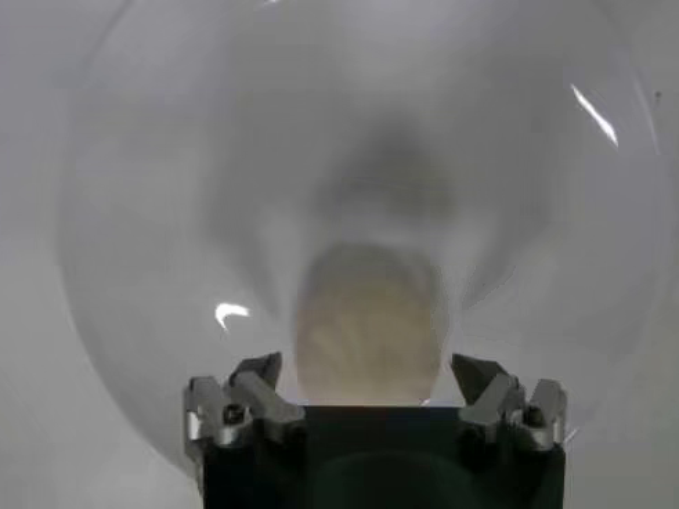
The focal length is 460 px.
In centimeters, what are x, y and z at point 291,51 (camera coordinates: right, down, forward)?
(-2.6, -10.8, 24.5)

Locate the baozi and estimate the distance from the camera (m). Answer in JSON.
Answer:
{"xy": [367, 321], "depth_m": 0.262}

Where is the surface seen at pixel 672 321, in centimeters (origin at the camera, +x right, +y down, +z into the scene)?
(20.5, 4.1, 27.6)

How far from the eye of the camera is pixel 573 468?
0.918ft

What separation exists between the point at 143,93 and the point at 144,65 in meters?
0.013

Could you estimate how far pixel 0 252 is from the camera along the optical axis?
0.839ft

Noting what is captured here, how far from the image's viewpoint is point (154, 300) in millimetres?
248

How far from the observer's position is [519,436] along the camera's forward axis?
0.147 metres

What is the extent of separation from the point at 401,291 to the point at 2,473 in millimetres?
256

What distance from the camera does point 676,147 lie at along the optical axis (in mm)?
268

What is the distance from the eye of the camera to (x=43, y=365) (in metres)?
0.263

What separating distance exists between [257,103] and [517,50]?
0.141m

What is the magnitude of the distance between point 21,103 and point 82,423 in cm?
18.3

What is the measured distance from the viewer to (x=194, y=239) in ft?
0.828

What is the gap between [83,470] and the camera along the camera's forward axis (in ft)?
0.885
